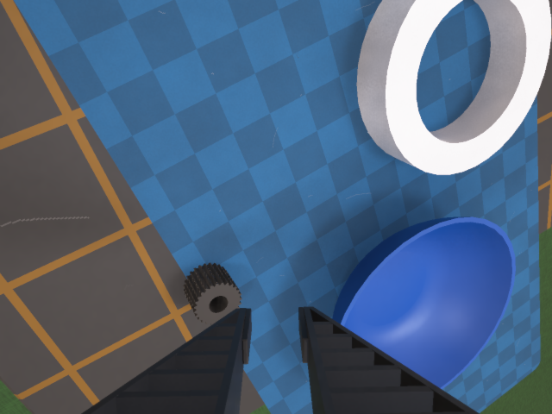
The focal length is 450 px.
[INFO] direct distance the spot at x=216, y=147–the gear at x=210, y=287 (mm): 69
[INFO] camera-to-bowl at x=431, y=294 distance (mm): 327
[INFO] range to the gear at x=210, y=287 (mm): 222
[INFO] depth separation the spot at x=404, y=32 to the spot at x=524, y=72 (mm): 44
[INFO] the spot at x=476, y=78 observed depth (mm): 270
